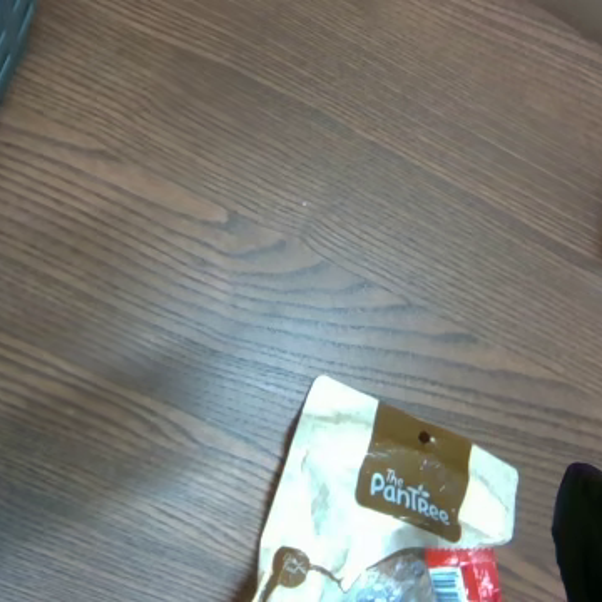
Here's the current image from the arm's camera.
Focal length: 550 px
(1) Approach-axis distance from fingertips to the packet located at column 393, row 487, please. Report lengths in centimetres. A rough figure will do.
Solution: Close to 17 cm.
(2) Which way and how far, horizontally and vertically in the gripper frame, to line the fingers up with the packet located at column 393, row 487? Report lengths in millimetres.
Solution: The gripper should go 79 mm right and 166 mm down.
